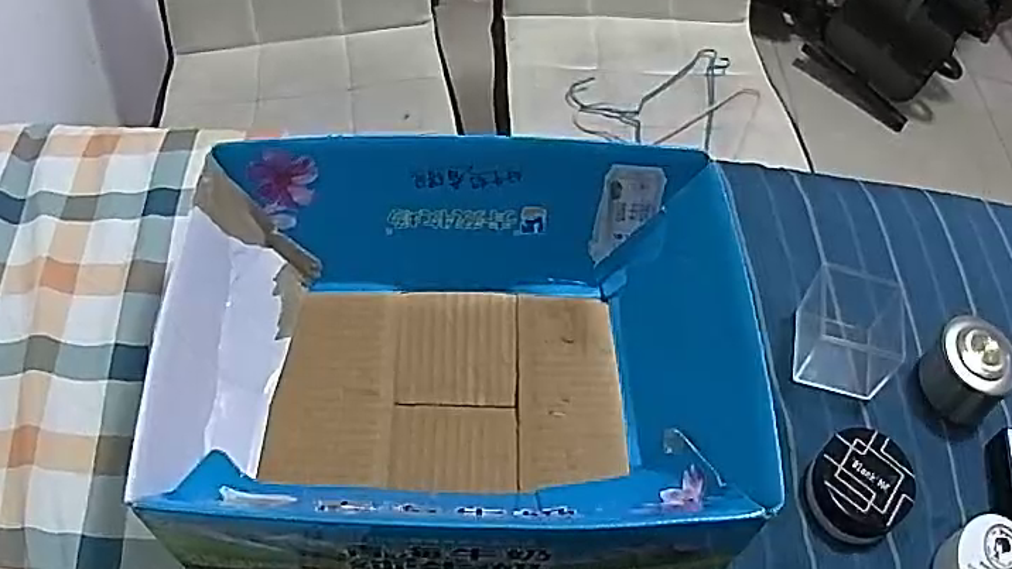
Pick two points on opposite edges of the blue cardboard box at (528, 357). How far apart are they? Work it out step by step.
True span: about 34.7 cm
Edges: (152, 350), (766, 363)
Span in pixels = sqrt((766 - 152)^2 + (363 - 350)^2) = 614 px
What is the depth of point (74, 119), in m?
1.236
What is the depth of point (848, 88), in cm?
174.3
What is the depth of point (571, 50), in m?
1.179
